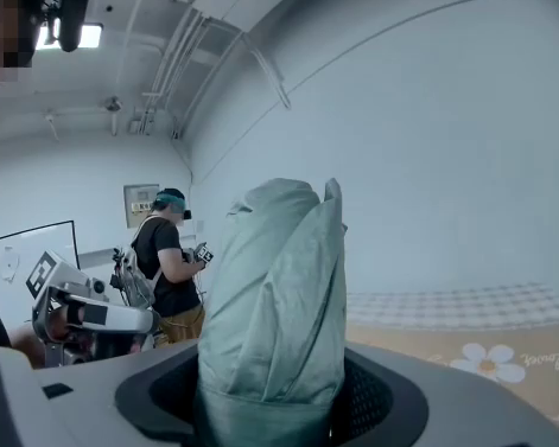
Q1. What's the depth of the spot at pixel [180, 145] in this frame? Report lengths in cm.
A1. ~237.5 centimeters

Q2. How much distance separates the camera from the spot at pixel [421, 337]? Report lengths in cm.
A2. ~37.0 centimeters

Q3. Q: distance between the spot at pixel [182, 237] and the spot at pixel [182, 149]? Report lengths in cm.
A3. ~130.1 centimeters

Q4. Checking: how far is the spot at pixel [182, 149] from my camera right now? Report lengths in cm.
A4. ~237.3 centimeters

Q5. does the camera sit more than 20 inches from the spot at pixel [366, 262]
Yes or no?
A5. Yes

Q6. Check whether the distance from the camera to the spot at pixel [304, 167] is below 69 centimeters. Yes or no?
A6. No

